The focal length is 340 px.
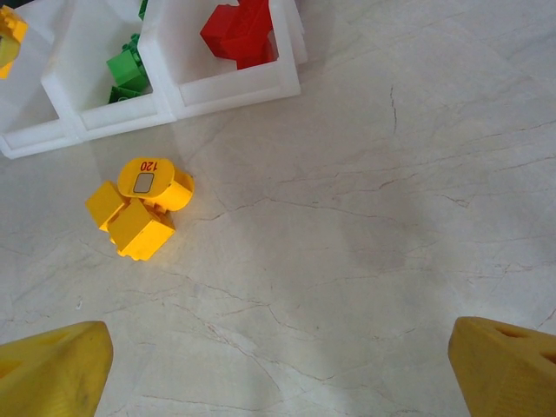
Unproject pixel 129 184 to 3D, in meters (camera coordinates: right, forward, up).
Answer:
(-0.128, 0.302, 0.022)

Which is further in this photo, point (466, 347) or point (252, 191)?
point (252, 191)

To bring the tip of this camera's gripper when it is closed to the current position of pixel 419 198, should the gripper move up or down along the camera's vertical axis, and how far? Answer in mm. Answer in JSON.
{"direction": "up", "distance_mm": 43}

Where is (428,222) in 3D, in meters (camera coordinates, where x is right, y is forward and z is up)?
(0.105, 0.230, -0.009)

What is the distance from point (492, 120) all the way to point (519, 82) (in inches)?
1.38

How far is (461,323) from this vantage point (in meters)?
0.09

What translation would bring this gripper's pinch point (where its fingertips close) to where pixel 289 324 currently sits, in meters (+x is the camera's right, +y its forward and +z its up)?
(0.010, 0.147, -0.046)

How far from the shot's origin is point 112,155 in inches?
14.72

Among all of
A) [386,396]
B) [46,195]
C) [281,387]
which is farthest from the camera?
[46,195]

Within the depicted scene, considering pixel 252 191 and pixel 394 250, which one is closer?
pixel 394 250

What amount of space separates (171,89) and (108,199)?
0.11 meters

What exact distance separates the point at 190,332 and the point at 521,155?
0.877 ft

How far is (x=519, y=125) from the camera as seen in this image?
230 mm

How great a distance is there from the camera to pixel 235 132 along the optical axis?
32.0cm

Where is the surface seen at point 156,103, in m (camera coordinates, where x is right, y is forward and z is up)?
(-0.107, 0.310, 0.097)

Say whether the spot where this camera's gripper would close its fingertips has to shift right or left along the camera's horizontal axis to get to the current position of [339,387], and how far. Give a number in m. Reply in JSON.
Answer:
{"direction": "right", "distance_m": 0.040}

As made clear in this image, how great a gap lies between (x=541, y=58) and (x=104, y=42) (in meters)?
0.41

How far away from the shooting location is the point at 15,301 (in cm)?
35.0

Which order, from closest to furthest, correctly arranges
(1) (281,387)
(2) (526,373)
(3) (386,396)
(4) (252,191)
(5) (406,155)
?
1. (2) (526,373)
2. (3) (386,396)
3. (1) (281,387)
4. (5) (406,155)
5. (4) (252,191)

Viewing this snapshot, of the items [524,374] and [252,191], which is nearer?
[524,374]

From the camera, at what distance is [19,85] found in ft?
1.32

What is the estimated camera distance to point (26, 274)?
14.15 inches

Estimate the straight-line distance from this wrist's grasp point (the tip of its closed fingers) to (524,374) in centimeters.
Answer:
5.5

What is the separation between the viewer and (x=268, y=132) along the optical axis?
0.31 meters

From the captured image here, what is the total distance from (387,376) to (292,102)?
230 millimetres

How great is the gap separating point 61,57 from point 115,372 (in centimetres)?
29.5

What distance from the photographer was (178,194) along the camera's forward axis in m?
0.30
